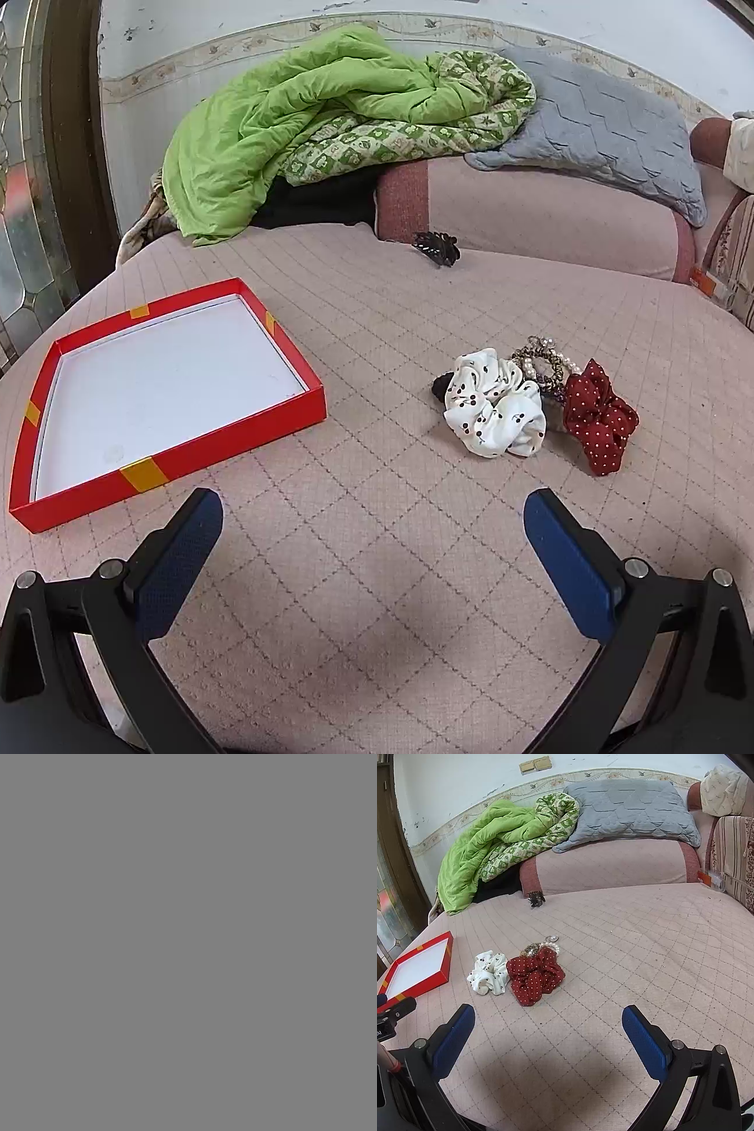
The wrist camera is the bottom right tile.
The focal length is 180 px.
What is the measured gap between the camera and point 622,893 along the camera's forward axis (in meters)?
0.565

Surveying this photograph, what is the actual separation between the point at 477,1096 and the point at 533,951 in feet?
0.937

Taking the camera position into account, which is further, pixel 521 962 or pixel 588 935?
pixel 588 935

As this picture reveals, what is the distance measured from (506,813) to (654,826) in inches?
25.99

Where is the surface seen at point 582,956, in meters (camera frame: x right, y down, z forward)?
(0.032, 0.026, 0.337)

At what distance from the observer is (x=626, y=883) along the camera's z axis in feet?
2.148

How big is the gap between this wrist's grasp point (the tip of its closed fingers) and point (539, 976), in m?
0.134

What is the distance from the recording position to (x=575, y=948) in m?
0.361

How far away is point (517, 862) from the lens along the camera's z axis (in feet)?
2.312

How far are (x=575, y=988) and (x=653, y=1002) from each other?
4.77 inches

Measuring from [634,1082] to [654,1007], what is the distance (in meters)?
0.105

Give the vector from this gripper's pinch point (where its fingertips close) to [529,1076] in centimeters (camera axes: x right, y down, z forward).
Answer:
(-2.7, 10.6, 3.0)

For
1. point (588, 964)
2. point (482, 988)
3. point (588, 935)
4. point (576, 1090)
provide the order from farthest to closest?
point (588, 935) > point (588, 964) > point (482, 988) > point (576, 1090)

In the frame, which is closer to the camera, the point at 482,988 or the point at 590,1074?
the point at 590,1074

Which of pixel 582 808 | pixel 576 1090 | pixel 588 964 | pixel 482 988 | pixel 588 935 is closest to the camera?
pixel 576 1090

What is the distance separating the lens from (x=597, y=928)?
0.411 meters

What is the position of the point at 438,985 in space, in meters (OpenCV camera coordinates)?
(-0.280, 0.092, 0.314)

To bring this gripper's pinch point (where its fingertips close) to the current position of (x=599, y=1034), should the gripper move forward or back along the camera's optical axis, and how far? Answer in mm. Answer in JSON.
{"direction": "forward", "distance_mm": 66}

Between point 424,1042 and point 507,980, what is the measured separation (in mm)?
251

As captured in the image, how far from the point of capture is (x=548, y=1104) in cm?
12.7

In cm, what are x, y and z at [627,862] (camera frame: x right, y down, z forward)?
(24.5, -31.0, 61.8)

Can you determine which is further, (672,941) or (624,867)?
(624,867)

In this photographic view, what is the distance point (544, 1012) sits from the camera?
236mm

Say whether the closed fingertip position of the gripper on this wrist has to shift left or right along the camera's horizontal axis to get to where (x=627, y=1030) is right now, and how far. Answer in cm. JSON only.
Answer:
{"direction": "right", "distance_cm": 5.1}

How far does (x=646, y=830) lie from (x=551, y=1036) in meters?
0.764

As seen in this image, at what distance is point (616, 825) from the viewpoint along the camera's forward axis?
57.2cm

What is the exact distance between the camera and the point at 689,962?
261 mm
